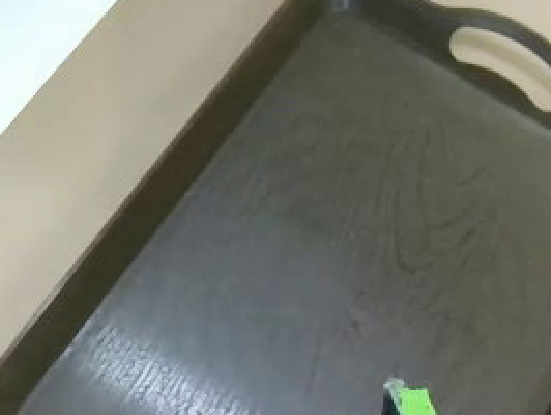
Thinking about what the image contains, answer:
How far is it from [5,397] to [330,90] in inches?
10.80

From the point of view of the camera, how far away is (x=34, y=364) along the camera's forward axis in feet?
1.332

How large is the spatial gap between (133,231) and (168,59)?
0.127 meters

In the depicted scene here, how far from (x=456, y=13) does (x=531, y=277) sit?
0.569 feet

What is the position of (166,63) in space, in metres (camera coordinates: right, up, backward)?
(-0.071, 0.096, -0.487)

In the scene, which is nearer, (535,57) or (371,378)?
(371,378)

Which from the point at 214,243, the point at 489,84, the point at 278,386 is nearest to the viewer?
the point at 278,386

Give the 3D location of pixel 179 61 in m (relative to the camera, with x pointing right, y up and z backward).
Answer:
(-0.063, 0.097, -0.488)

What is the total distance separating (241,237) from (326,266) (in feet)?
0.174

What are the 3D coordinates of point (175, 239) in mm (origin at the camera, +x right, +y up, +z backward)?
(-59, -19, -441)

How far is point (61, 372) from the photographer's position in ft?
1.358

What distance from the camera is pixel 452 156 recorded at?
1.512 feet

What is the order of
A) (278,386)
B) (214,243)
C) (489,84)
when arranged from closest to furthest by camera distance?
(278,386) → (214,243) → (489,84)

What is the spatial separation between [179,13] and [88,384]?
25.6 cm

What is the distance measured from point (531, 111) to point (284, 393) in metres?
0.239

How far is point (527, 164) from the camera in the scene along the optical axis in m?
0.459

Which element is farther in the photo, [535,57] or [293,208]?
[535,57]

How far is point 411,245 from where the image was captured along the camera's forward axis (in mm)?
441

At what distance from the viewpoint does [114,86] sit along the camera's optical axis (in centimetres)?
48.1

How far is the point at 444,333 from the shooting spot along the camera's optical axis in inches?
16.63

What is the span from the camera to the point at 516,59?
0.479 m

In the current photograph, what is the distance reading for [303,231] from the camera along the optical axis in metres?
0.443

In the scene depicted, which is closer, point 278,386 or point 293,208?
point 278,386
